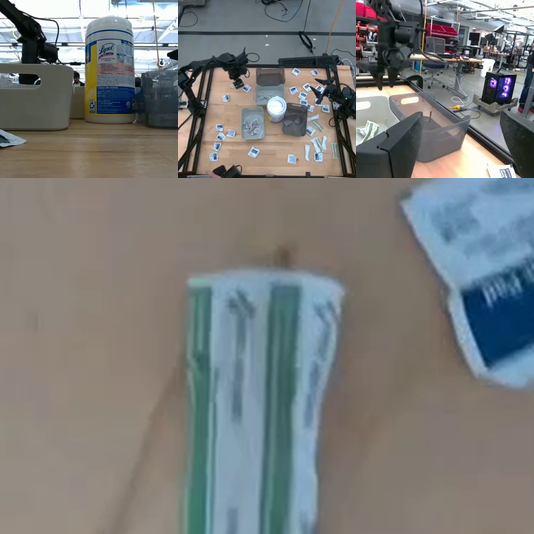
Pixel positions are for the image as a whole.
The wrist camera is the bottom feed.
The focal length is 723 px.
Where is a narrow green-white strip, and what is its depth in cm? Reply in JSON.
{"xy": [263, 453], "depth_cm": 16.4}
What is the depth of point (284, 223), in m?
0.148
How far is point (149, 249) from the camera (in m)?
0.149
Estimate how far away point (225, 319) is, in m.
0.154
